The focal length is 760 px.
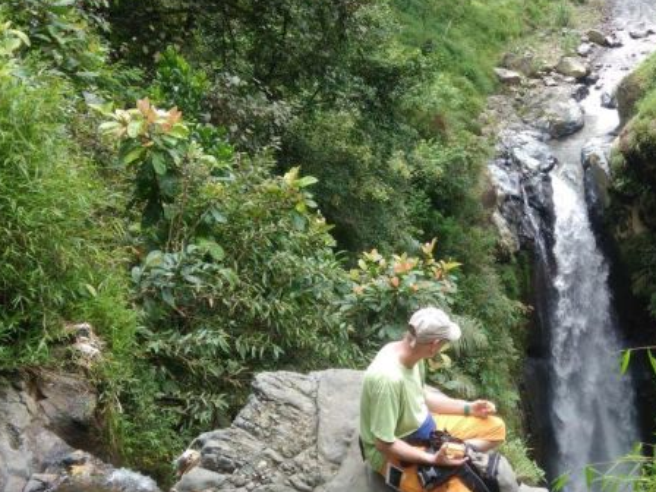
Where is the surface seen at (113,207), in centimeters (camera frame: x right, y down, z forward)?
(-128, -25, 480)

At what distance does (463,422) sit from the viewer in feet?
12.8

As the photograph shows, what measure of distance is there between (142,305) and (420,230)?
21.8 feet

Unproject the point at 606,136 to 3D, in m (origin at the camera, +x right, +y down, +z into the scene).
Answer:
(5.71, -2.22, 14.75)

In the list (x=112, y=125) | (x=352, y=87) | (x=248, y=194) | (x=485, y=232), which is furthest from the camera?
(x=485, y=232)

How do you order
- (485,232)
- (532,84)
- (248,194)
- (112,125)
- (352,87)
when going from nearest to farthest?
1. (112,125)
2. (248,194)
3. (352,87)
4. (485,232)
5. (532,84)

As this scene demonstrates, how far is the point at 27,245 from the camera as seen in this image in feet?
12.0

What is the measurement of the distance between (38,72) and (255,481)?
2.52 meters

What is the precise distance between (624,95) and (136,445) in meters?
12.7

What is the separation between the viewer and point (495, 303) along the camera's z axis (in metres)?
11.2

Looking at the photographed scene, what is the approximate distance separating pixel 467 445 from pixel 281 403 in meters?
1.20

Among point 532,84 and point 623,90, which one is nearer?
point 623,90

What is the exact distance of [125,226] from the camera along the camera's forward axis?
16.0 feet

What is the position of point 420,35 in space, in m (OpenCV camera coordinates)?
(2.03, -4.60, 16.07)

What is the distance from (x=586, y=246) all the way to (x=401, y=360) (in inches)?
411

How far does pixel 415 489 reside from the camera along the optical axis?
142 inches

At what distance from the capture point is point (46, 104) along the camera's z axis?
3.86m

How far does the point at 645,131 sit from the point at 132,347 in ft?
32.1

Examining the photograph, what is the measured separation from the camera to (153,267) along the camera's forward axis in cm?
476

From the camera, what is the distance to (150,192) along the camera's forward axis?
4925mm

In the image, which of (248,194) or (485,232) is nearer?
(248,194)

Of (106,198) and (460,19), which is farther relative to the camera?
(460,19)

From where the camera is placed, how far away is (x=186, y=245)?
16.3ft
